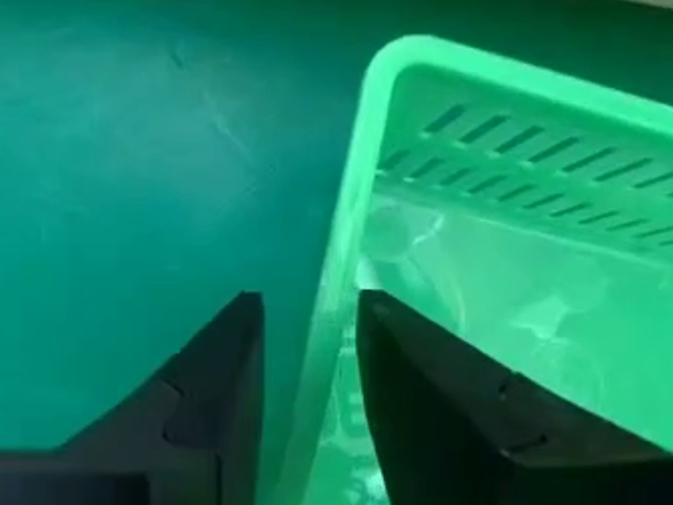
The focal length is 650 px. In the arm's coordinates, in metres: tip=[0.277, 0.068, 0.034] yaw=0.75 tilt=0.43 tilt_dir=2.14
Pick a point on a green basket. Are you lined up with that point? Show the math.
Green basket: pixel (564, 302)
Spot straight below the gripper: (307, 318)
Gap right in the picture: about 0.068 m
Gap up in the picture: about 0.000 m
Picture right, in the arm's axes = (cos(yaw), sin(yaw)) = (cos(0.75), sin(0.75)) = (0.732, 0.682)
Picture up, in the arm's axes = (-sin(yaw), cos(yaw)) = (-0.682, 0.732)
Move = gap right * picture right + gap up * picture up = 0.068 * (0.732, 0.682) + 0.000 * (-0.682, 0.732) = (0.050, 0.046) m
Target = tip + move = (0.277, 0.068) + (0.050, 0.046) = (0.327, 0.114) m
Length of the move = sqrt(0.050^2 + 0.046^2) = 0.068 m
Lined up (within 0.02 m)? 0.068 >= 0.02, so no
